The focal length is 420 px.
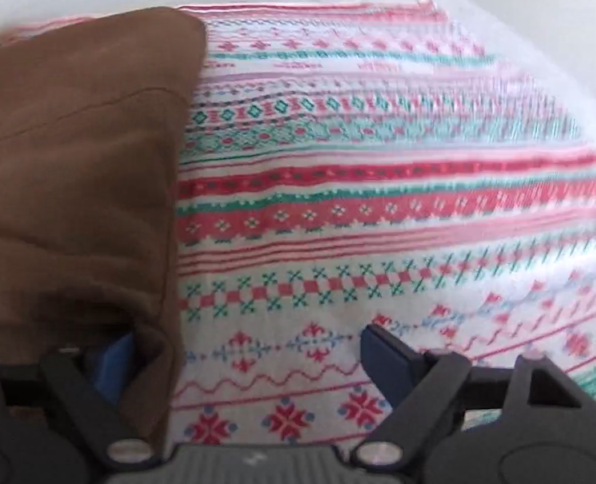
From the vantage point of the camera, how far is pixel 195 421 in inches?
5.38

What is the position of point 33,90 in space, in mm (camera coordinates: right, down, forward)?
(-143, -84, 189)

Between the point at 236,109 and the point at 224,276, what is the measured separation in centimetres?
13.2

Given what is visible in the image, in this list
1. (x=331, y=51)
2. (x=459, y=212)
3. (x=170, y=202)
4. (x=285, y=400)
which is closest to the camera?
(x=285, y=400)

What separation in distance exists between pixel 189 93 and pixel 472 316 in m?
0.176

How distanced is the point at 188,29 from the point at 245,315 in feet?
0.581

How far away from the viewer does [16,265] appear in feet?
0.434

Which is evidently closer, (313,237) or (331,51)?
(313,237)

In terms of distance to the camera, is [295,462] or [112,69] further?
[112,69]

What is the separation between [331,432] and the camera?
0.139 m

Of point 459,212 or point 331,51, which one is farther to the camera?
point 331,51

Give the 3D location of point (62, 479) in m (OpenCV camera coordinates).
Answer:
(-0.032, 0.034, 0.045)

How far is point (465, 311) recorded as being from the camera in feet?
0.572

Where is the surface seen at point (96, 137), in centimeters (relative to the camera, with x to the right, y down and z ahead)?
(-9.3, -4.9, 17.7)

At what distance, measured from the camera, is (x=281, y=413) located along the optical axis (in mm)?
143

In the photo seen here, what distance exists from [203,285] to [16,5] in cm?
56.7

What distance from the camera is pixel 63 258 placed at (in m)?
0.139

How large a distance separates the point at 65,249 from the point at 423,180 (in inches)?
7.26

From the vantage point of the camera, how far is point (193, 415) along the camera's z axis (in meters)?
0.138

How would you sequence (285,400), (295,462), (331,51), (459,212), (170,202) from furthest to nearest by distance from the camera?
(331,51), (459,212), (170,202), (285,400), (295,462)

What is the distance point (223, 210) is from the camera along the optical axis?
205mm

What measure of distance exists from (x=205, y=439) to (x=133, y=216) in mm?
90

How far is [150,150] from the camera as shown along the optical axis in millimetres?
179
